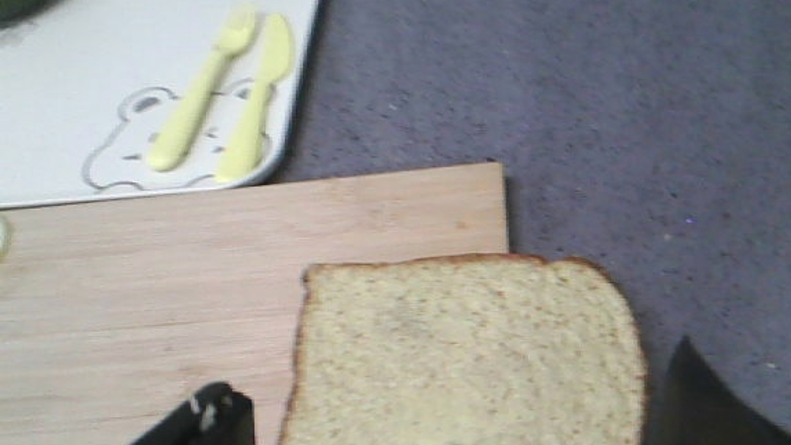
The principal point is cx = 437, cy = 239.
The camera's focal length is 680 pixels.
**Vector, fingertips to the bread, camera axes x right, y down, z forward, inches.**
(0.3, 1.1, 6.0)

